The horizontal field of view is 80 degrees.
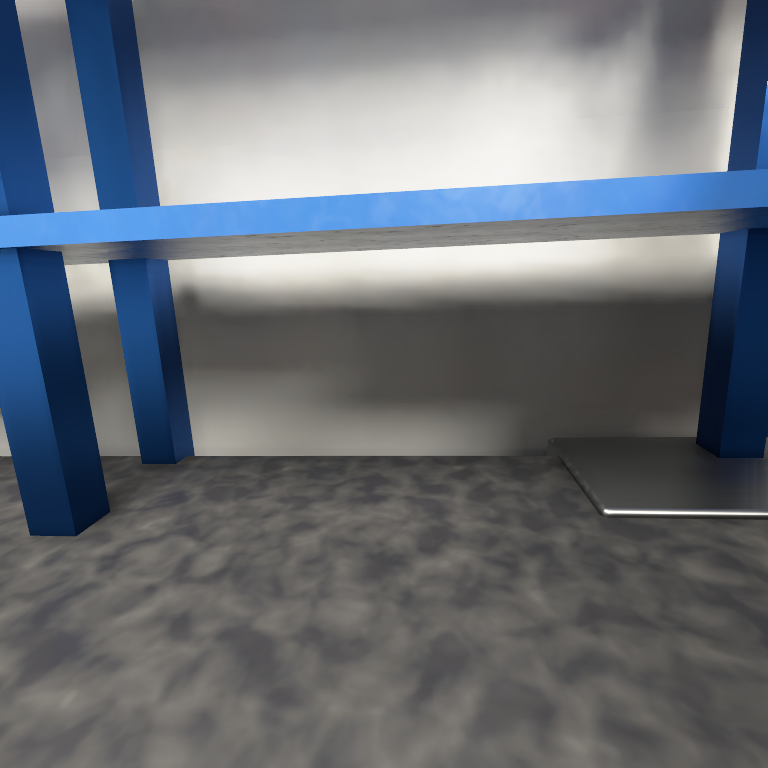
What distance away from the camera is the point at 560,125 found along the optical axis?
725 millimetres

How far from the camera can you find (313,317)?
2.731 ft

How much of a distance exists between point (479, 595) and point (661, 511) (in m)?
0.267

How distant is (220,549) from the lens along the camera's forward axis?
19.79 inches

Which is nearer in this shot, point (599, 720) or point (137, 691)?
point (599, 720)

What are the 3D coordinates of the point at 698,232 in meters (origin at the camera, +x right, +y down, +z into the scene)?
(0.434, -0.209, 0.628)

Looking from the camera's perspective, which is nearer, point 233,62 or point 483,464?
point 483,464

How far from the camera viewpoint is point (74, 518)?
540mm

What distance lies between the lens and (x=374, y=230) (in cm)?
44.4

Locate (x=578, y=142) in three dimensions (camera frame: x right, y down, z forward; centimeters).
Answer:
(31.1, -38.6, 72.8)

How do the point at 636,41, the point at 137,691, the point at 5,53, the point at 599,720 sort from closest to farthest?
1. the point at 599,720
2. the point at 137,691
3. the point at 5,53
4. the point at 636,41

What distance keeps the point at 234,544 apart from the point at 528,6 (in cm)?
86.9

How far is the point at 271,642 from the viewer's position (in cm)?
36.8

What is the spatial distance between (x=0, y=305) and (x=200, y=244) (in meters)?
0.217

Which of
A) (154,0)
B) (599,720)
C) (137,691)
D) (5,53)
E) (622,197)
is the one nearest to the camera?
(599,720)

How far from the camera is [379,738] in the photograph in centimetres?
28.7

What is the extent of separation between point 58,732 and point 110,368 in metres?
0.724

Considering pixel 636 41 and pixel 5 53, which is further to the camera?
pixel 636 41

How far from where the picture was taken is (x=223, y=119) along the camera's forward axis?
772 mm

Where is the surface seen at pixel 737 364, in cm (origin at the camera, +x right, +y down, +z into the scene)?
(49.3, -2.7, 63.5)

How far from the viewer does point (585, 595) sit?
407 millimetres

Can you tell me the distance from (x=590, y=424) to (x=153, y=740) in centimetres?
76.3

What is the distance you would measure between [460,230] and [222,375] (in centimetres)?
57.6
